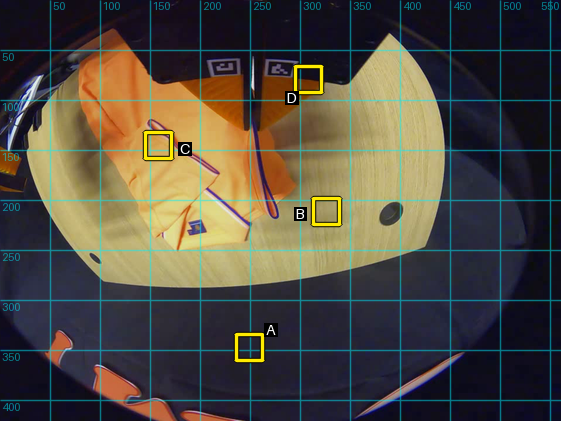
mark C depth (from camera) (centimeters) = 22
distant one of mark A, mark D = mark A
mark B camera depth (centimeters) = 30
